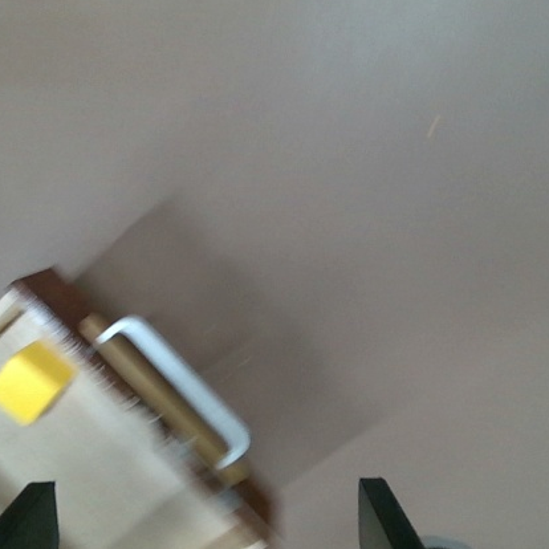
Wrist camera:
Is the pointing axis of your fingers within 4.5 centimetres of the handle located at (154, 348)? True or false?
false
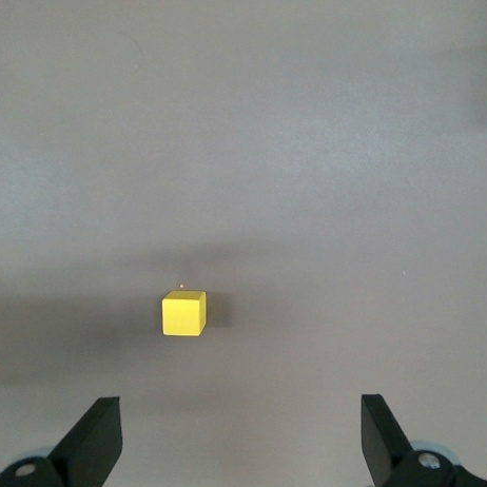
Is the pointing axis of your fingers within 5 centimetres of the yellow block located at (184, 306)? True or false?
false
